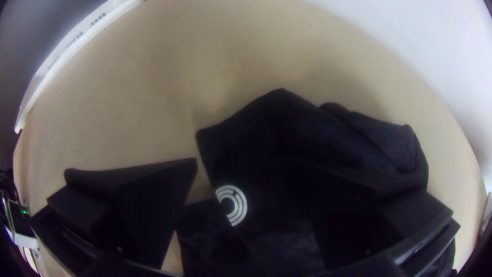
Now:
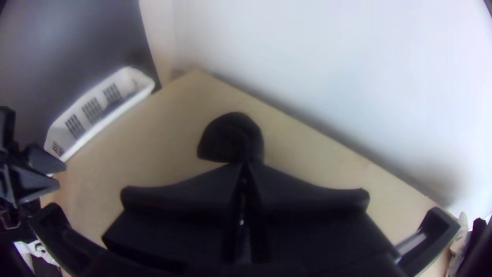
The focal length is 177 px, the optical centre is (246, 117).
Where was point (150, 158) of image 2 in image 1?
[123, 64]
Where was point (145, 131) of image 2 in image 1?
[125, 35]
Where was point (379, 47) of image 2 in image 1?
out of view
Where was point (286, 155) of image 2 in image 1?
[346, 56]
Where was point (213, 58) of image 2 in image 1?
out of view
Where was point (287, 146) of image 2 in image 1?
[345, 45]
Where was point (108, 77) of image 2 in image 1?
[97, 7]
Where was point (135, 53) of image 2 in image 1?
out of view
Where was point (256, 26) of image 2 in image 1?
out of view
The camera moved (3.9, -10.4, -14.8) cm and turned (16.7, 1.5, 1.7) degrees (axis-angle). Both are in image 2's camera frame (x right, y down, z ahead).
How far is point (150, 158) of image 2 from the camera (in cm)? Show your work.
Match in image 1: (123, 64)
Lens distortion: too large to triangulate
Estimated depth ≈ 34.8 cm
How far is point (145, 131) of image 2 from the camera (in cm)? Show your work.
Match in image 1: (125, 35)
Lens distortion: too large to triangulate
Estimated depth ≈ 40.5 cm
